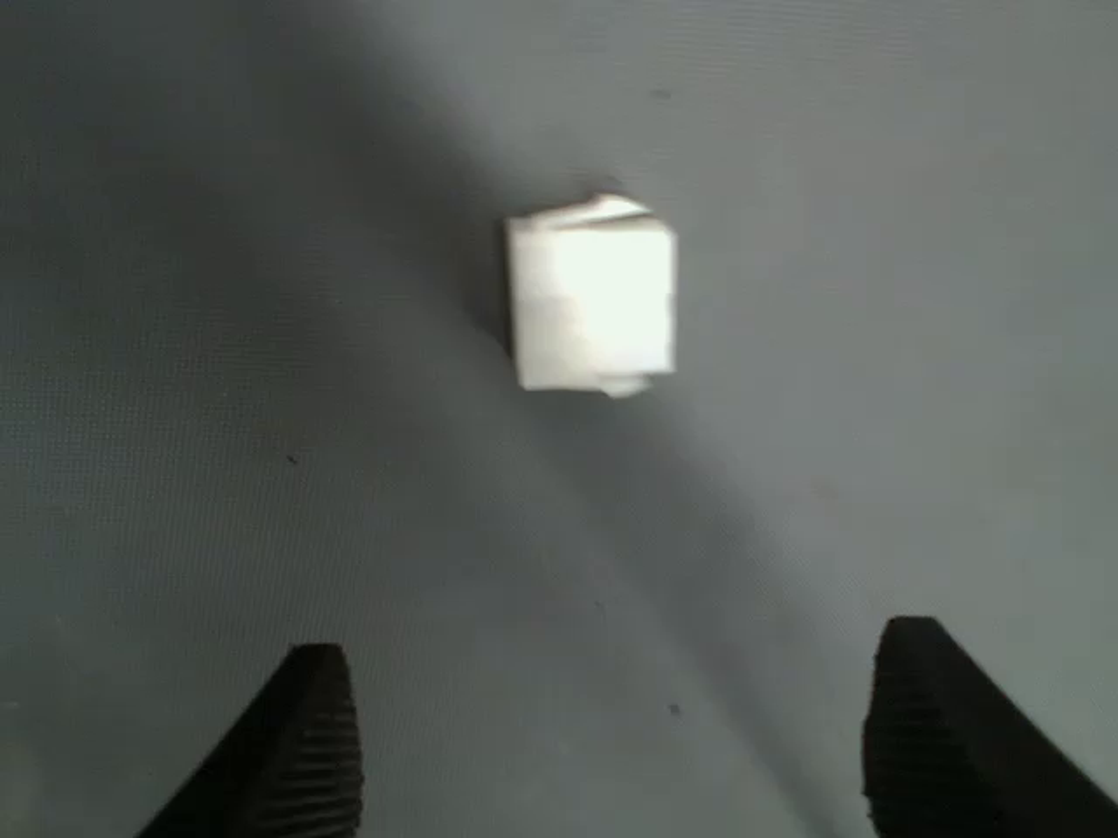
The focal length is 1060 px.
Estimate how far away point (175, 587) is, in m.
0.184
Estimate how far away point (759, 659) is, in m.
0.203
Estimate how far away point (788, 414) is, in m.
0.184
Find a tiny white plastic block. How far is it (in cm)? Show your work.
Position in the image: (591, 262)
Endpoints: (591, 201), (591, 388)
Apparent span = 388 - 201 = 187 px
Actual span ≈ 2.9 cm
Distance from the camera = focal length * actual span / apparent span = 1060 * 2.9 / 187 = 16.4 cm
